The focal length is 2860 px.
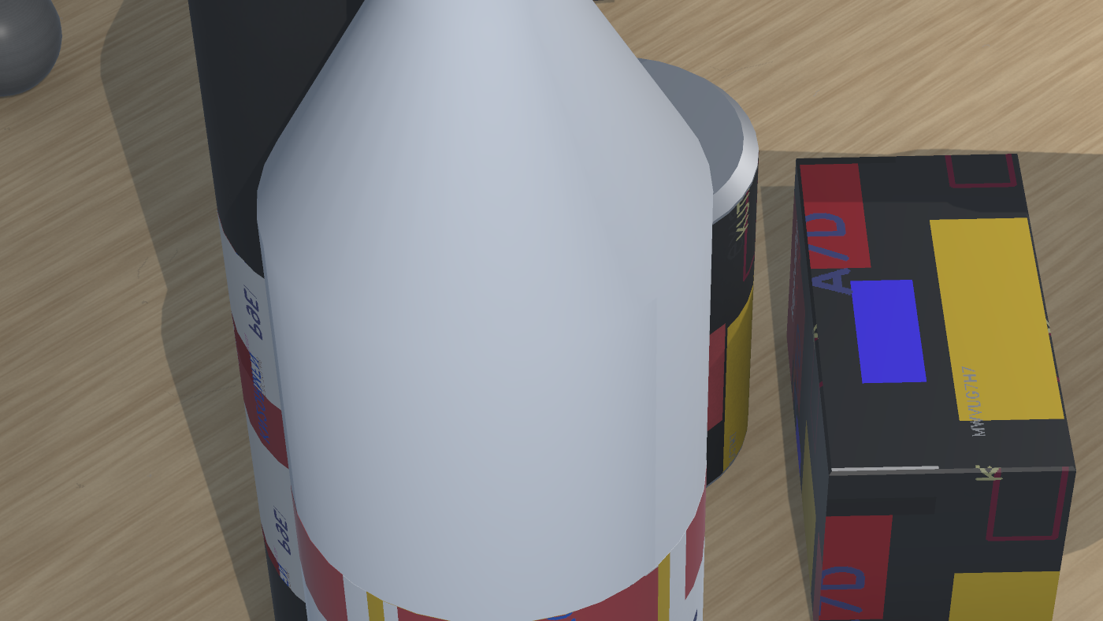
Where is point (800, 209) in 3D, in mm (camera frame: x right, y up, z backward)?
(68, 28, -784)

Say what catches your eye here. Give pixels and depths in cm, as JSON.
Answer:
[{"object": "box", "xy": [925, 392], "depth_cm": 73.2}]

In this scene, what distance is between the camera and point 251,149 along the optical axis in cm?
61.8

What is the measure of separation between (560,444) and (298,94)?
4.14 inches

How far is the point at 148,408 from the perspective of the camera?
0.833 m

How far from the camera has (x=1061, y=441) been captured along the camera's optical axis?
71.9cm

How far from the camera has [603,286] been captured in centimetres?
52.3

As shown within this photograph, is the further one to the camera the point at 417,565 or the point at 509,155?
the point at 417,565

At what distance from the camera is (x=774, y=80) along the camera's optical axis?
931mm

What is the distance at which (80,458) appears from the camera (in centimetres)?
81.9

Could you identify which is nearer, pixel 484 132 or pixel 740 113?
pixel 484 132

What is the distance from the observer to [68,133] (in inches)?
36.20

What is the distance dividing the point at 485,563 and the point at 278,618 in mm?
206

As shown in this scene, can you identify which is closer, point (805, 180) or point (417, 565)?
point (417, 565)

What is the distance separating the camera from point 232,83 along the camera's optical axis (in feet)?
1.998

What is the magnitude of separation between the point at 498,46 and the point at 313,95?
0.154 feet

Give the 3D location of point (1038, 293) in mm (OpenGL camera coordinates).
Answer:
(129, 4, -757)

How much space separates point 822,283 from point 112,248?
0.240 metres
